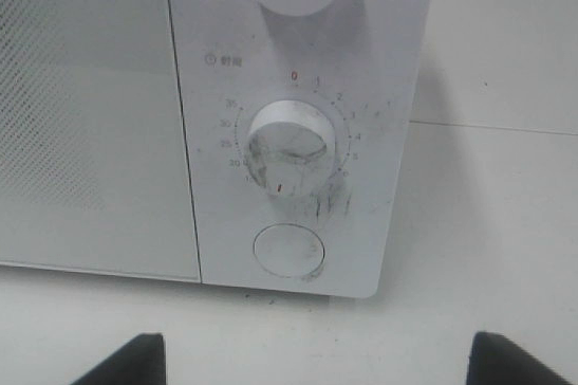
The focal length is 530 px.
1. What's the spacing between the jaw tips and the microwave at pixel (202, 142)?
Roughly 5.4 inches.
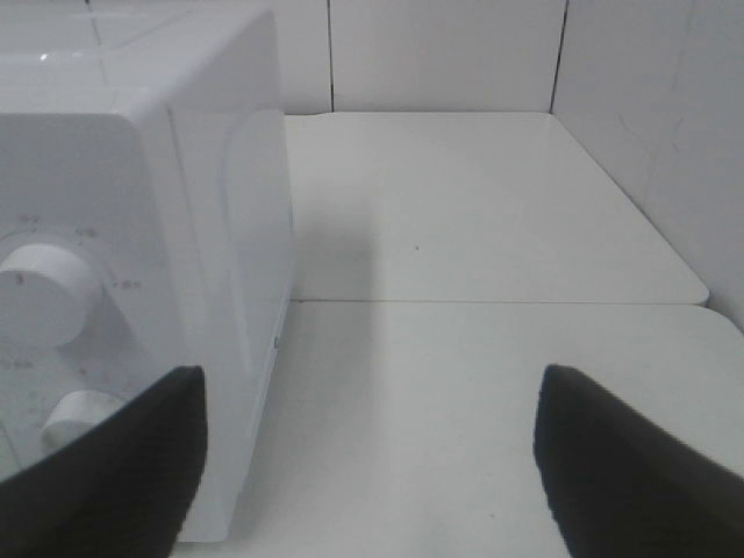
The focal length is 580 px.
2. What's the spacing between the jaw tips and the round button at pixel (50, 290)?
Roughly 5.7 inches.
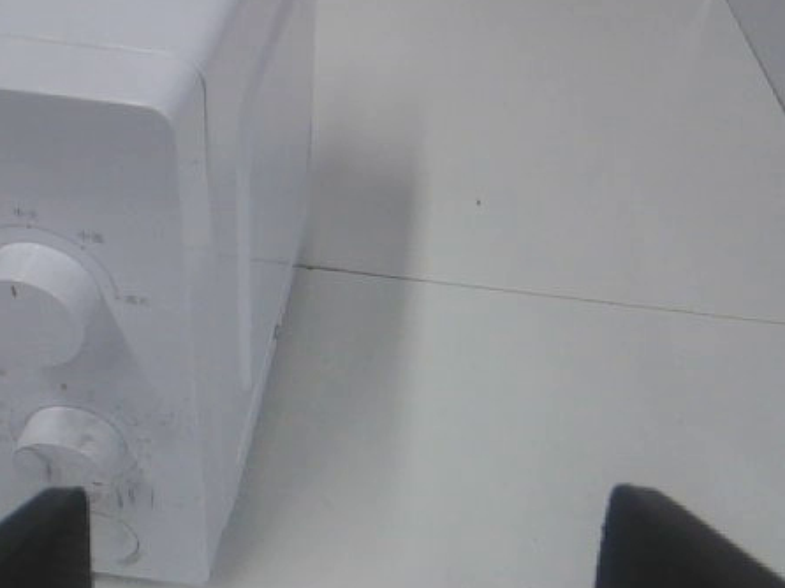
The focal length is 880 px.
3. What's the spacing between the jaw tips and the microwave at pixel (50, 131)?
Roughly 6.6 inches.
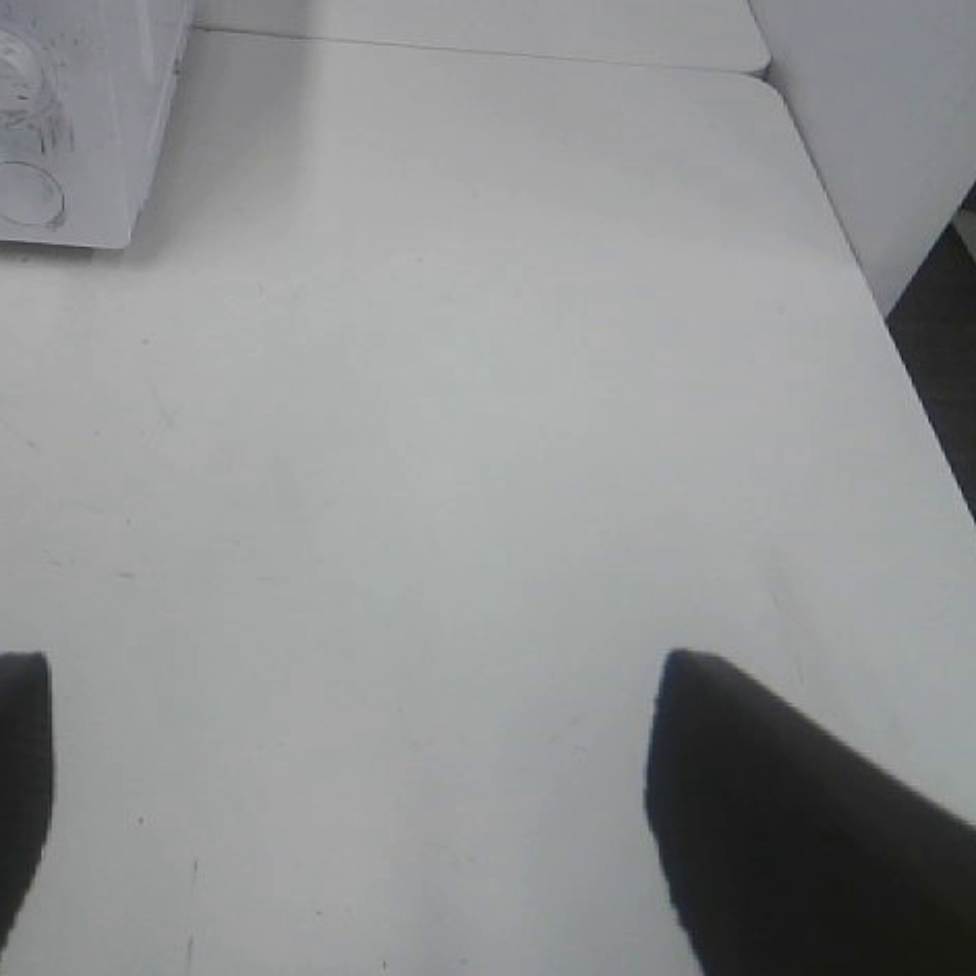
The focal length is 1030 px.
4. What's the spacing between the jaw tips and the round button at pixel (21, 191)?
Roughly 16.7 inches.
